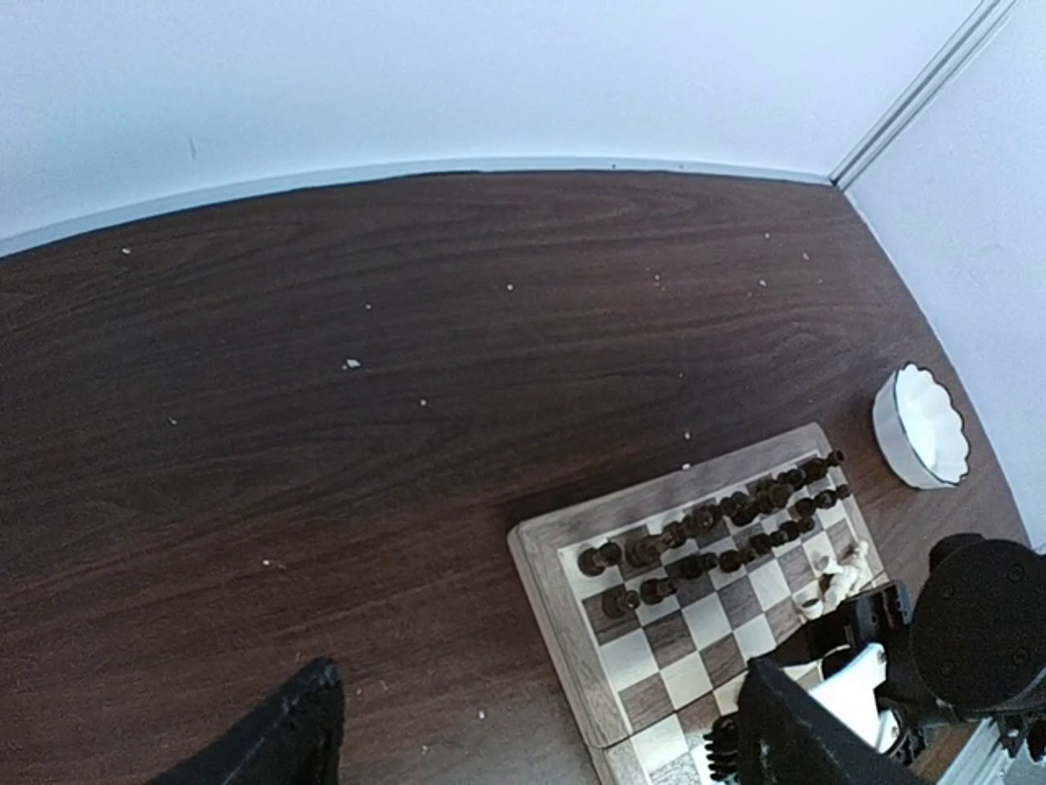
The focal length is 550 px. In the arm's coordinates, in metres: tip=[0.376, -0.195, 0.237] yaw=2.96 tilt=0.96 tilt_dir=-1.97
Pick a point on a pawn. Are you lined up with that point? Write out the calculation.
Pawn: at (594, 560)
Where the gripper would land if lowered straight down: (425, 685)
Offset right in the picture: about 0.088 m
Offset up in the picture: about 0.075 m
Picture right, in the arm's axes = (cos(yaw), sin(yaw)) = (cos(2.96), sin(2.96)) = (-0.984, 0.181)
Picture up, in the arm's axes = (-sin(yaw), cos(yaw)) = (-0.181, -0.984)
Move = offset right * picture right + offset up * picture up = 0.088 * (-0.984, 0.181) + 0.075 * (-0.181, -0.984) = (-0.100, -0.058) m
Target = tip + move = (0.376, -0.195) + (-0.100, -0.058) = (0.276, -0.253) m
Distance to move = sqrt((-0.100)^2 + (-0.058)^2) = 0.116 m
Lined up (within 0.02 m)? 0.116 >= 0.02, so no
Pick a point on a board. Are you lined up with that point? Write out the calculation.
Board: at (648, 677)
Where the gripper would land if lowered straight down: (425, 685)
Offset right in the picture: about 0.129 m
Offset up in the picture: about 0.006 m
Picture right, in the arm's axes = (cos(yaw), sin(yaw)) = (cos(2.96), sin(2.96)) = (-0.984, 0.181)
Picture up, in the arm's axes = (-sin(yaw), cos(yaw)) = (-0.181, -0.984)
Move = offset right * picture right + offset up * picture up = 0.129 * (-0.984, 0.181) + 0.006 * (-0.181, -0.984) = (-0.128, 0.017) m
Target = tip + move = (0.376, -0.195) + (-0.128, 0.017) = (0.248, -0.178) m
Distance to move = sqrt((-0.128)^2 + 0.017^2) = 0.129 m
Lined up (within 0.02 m)? 0.129 >= 0.02, so no
